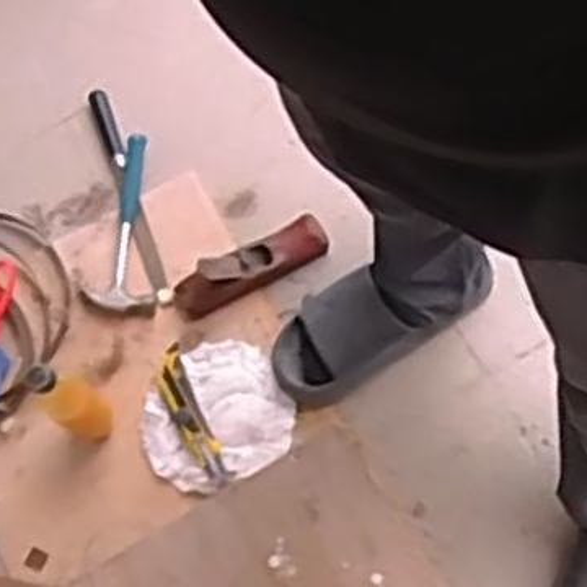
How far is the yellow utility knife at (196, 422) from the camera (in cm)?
130.2
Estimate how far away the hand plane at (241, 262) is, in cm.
136.5
